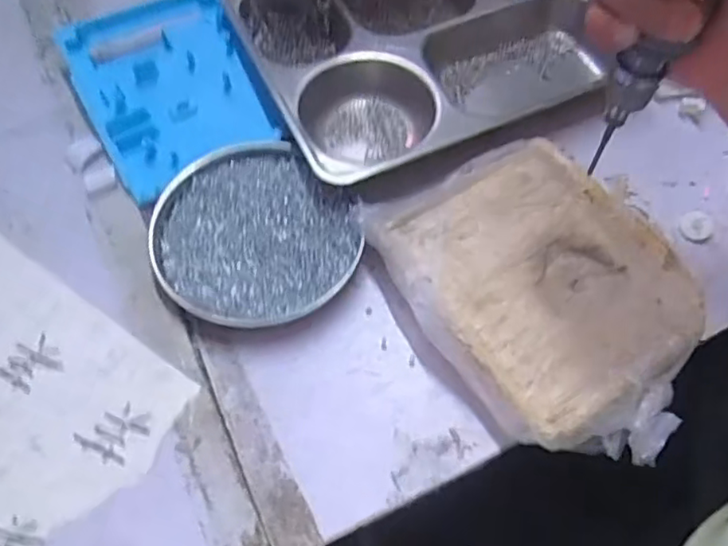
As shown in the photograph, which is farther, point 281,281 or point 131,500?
point 281,281

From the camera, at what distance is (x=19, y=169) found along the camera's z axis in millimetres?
472

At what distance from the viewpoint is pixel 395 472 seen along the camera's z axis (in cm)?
36.7

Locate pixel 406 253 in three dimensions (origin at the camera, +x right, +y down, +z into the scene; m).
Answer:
(0.029, -0.013, 0.405)

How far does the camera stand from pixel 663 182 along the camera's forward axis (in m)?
0.459

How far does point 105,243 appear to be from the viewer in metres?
0.440

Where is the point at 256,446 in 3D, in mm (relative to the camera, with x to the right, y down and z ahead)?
(-62, 103, 377)

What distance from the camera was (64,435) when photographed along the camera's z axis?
1.238 ft

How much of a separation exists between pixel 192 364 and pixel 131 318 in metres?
0.052

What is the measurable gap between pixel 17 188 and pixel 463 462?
0.360 m

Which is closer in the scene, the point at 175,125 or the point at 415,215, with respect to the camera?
the point at 415,215

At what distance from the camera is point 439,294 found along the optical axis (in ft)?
1.284

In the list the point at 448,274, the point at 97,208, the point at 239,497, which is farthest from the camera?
the point at 97,208

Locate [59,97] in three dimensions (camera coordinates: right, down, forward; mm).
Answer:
(-227, -132, 496)

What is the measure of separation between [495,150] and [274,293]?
184 mm

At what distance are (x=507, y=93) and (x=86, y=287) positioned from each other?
34.7cm

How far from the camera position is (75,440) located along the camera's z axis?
37.6cm

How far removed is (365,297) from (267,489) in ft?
0.442

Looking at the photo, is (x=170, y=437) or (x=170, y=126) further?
(x=170, y=126)

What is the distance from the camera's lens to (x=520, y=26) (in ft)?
1.700

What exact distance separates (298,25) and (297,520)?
0.382 meters

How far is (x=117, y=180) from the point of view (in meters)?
0.457

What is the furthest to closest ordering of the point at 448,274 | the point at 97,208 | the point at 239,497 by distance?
the point at 97,208, the point at 448,274, the point at 239,497
